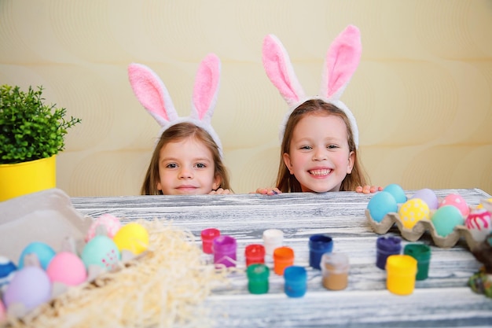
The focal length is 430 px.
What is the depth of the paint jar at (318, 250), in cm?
76.4
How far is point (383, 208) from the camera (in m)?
0.94
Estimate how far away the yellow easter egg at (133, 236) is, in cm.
78.0
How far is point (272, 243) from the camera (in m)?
0.83
